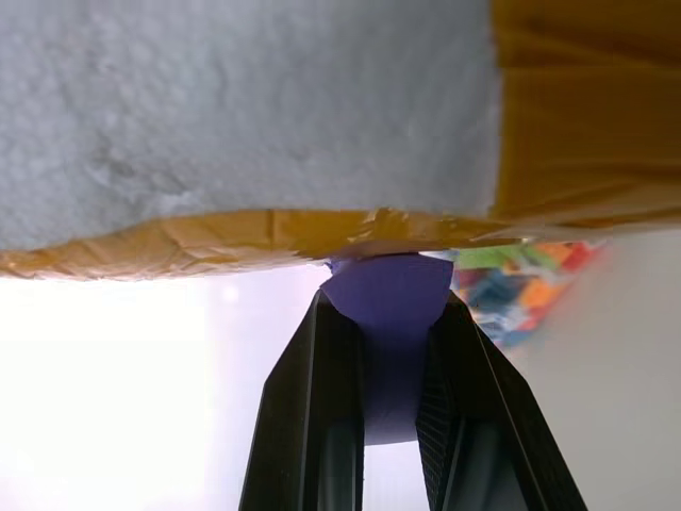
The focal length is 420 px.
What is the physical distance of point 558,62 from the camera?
55 mm

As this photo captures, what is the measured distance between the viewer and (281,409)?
0.200 ft

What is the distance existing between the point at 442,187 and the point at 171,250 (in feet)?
0.146

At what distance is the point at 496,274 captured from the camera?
1.355ft

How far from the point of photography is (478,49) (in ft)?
0.175

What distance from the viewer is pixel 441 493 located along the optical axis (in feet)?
0.221

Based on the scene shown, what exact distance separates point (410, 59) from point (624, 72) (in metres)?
0.030

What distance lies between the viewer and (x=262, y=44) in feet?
0.174

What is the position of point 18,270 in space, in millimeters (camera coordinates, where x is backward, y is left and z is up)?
(-83, 64, -3)

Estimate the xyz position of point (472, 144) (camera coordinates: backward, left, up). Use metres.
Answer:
(-0.059, -0.019, 0.016)

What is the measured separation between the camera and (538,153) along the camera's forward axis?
0.198 ft

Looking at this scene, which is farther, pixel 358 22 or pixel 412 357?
pixel 412 357

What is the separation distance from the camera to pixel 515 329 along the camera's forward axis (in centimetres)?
44.7

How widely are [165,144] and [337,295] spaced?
3.5 centimetres

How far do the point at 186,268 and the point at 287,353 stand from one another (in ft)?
0.083

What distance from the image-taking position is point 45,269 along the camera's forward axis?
2.99 inches

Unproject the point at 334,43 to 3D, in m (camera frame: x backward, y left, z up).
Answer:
(-0.053, 0.001, 0.027)

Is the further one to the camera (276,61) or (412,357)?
(412,357)

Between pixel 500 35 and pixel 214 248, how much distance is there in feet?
0.165
